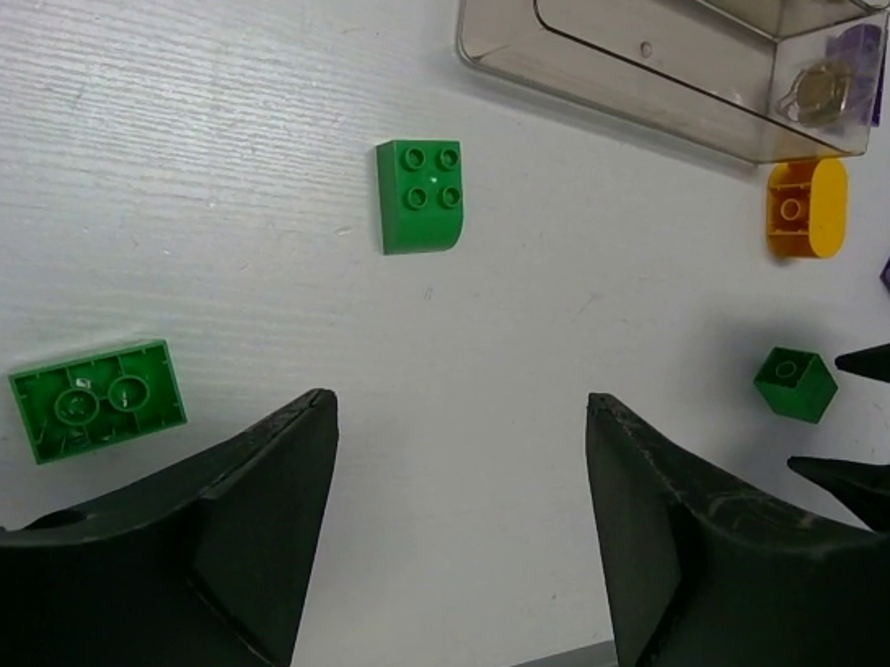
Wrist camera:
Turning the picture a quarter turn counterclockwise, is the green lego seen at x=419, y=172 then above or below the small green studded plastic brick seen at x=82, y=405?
above
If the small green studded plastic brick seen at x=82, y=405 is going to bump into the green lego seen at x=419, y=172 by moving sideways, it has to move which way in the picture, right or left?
right
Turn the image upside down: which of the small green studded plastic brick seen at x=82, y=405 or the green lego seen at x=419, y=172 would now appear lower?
the green lego
